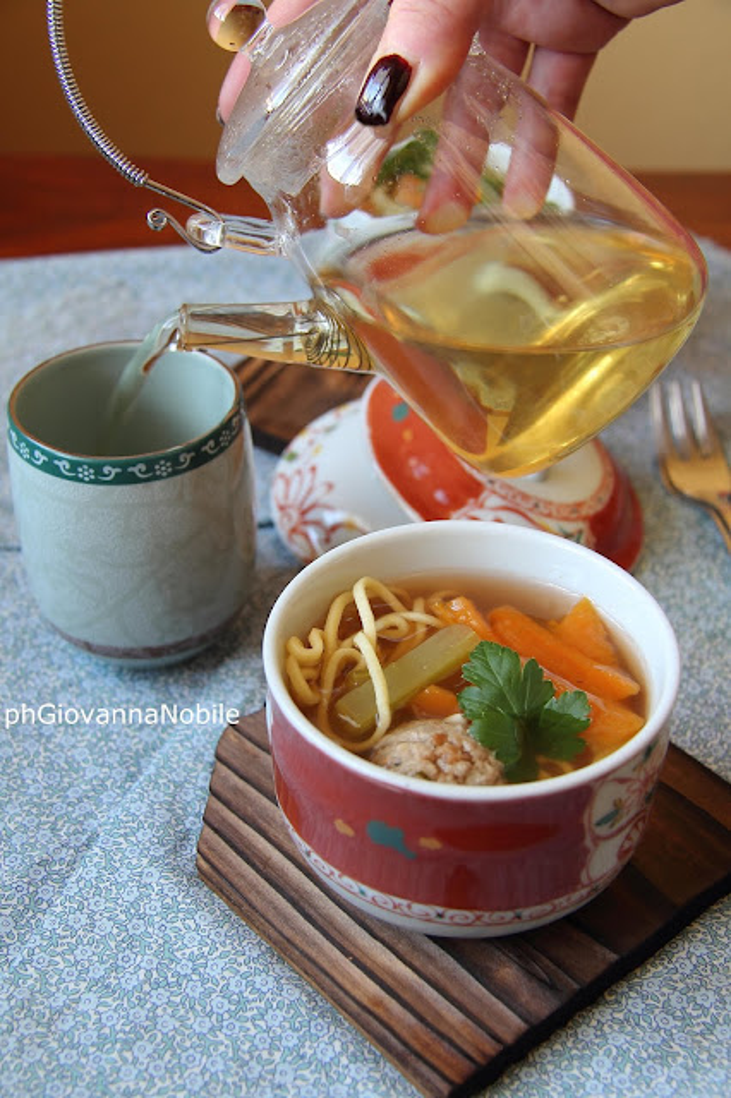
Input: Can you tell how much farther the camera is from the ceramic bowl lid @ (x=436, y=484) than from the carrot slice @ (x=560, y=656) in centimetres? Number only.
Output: 11.7
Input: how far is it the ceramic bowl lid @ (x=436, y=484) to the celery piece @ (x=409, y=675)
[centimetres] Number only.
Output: 14.4
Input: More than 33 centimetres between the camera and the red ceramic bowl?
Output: yes
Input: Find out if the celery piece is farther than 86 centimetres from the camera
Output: no
